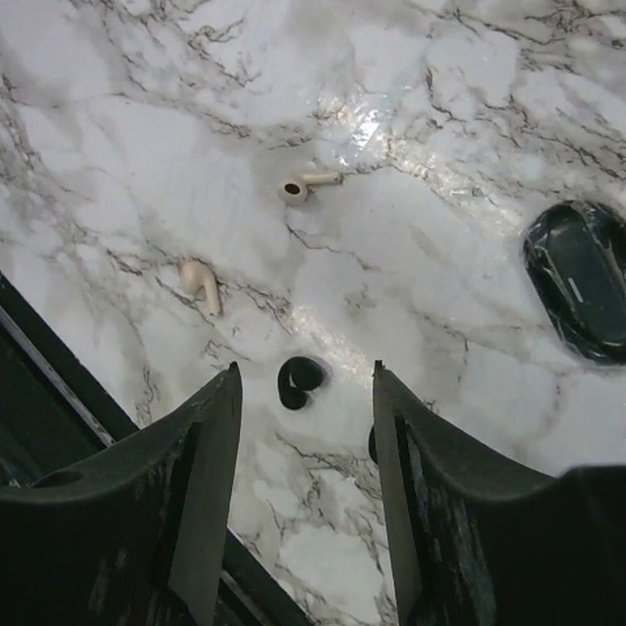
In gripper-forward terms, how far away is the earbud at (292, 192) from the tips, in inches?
4.9in
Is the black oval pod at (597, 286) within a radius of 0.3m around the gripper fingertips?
yes
